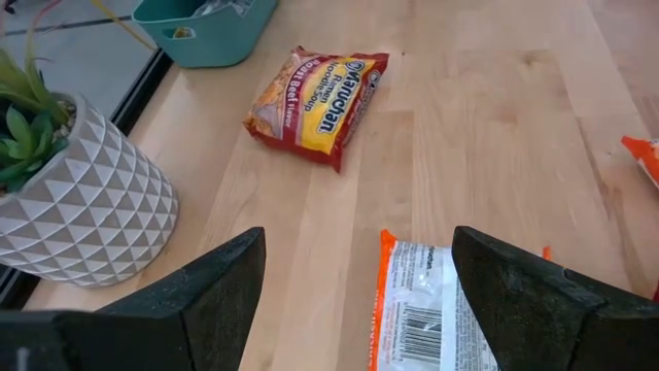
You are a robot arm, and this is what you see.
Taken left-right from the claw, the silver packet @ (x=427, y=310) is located 1.9 inches to the right.
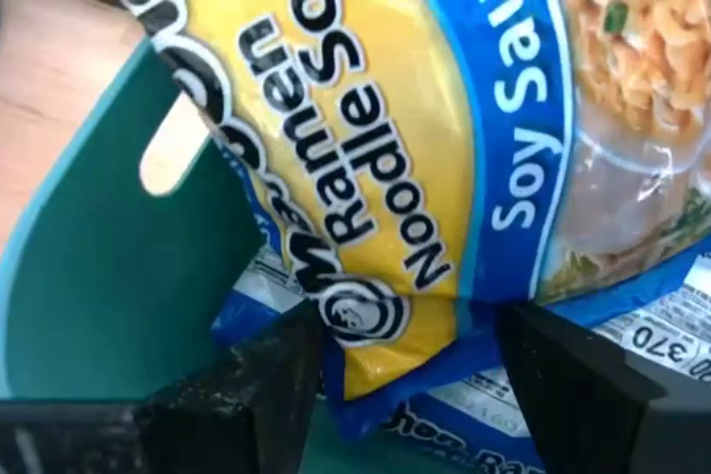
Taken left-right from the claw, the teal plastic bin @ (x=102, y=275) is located 2.4 inches to the left.
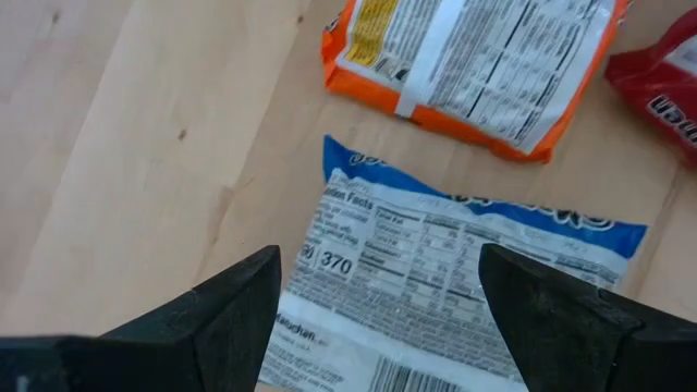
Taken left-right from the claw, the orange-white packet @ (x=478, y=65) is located 1.6 inches to the right.
